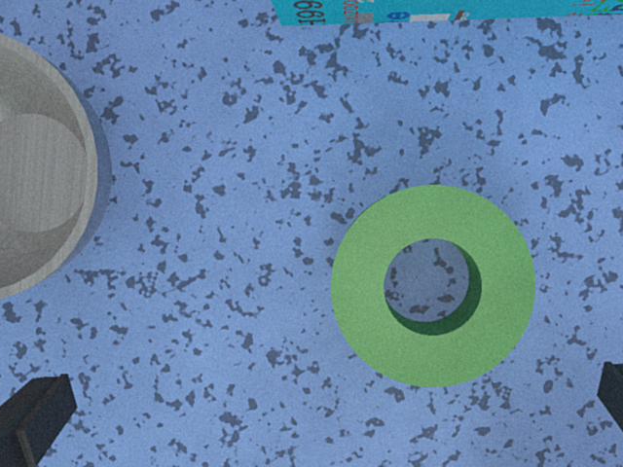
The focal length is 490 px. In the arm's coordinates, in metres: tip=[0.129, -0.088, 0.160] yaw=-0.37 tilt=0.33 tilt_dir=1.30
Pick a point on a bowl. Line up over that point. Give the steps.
Bowl: at (12, 166)
Going straight down, the gripper lands at: (346, 314)
Error right in the image ≈ -0.120 m
Error up in the image ≈ 0.051 m
Image right, in the arm's axes = (cos(yaw), sin(yaw)) = (cos(-0.37), sin(-0.37)) = (0.932, -0.362)
Image up, in the arm's axes = (-sin(yaw), cos(yaw)) = (0.362, 0.932)
Move = error right × image right + error up × image up = -0.120 × (0.932, -0.362) + 0.051 × (0.362, 0.932) = (-0.093, 0.091) m
Goal = tip + move = (0.129, -0.088) + (-0.093, 0.091) = (0.036, 0.003) m
Distance to move = √((-0.093)² + 0.091²) = 0.130 m
Already lined up (within 0.02 m)? 0.130 ≥ 0.02, so no
